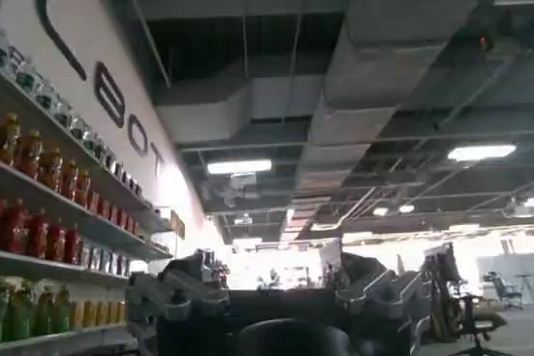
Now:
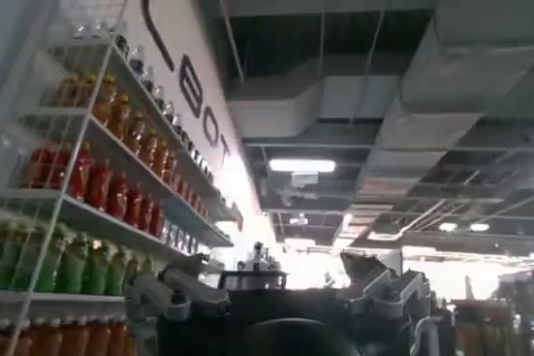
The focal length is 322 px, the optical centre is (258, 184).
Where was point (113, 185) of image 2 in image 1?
[8, 216]
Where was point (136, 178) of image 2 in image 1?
[38, 203]
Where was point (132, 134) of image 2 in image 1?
[28, 155]
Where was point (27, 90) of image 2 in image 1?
out of view
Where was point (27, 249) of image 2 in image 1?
out of view
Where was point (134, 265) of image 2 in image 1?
[49, 298]
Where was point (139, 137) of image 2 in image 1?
[37, 158]
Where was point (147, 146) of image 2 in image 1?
[51, 167]
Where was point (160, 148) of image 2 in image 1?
[66, 168]
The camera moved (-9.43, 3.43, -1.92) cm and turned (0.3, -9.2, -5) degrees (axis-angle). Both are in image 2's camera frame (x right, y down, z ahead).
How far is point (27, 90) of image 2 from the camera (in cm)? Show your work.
Same point in image 1: out of view, so can't triangulate
Depth by eye ≈ 83.2 cm
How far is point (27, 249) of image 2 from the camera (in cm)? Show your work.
Same point in image 1: out of view, so can't triangulate
Depth by eye ≈ 69.8 cm
